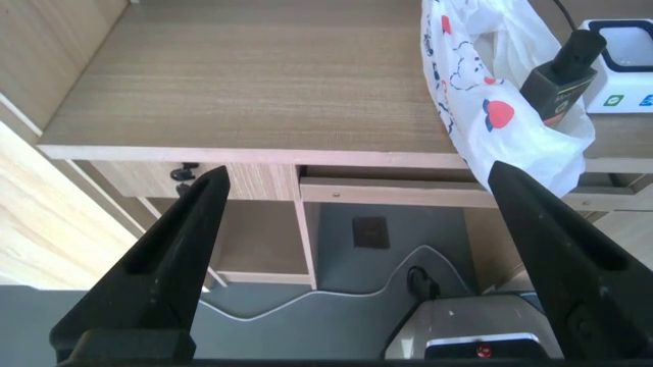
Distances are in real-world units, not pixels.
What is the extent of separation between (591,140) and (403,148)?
0.18 metres

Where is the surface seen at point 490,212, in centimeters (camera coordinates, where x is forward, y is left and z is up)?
(94.0, -46.2, -5.6)

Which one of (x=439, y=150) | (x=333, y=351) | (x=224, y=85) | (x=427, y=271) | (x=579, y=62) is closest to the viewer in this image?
(x=579, y=62)

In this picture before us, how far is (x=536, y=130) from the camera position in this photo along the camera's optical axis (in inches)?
11.35

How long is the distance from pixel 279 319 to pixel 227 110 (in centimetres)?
70.8

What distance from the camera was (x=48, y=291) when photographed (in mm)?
1052

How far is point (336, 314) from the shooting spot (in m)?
0.97

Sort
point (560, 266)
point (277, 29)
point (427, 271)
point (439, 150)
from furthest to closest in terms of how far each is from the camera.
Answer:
point (427, 271), point (277, 29), point (439, 150), point (560, 266)

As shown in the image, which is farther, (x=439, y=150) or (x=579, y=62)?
(x=439, y=150)

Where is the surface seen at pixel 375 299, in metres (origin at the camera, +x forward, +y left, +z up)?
(0.994, -0.150, -0.314)

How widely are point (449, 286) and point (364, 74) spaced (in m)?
0.77

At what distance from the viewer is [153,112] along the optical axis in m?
0.44

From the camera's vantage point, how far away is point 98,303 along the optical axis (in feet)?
0.24

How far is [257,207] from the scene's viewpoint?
1.04m

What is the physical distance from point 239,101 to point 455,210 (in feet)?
3.02

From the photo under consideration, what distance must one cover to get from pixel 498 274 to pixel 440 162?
2.014ft

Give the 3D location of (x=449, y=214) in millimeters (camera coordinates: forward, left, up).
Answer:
(1146, -423, -75)

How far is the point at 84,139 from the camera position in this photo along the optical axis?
0.42m

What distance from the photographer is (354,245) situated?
1.08 m

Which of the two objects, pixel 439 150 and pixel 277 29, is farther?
pixel 277 29

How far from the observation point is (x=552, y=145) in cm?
29.4

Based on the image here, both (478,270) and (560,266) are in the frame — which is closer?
(560,266)

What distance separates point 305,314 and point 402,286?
0.30m
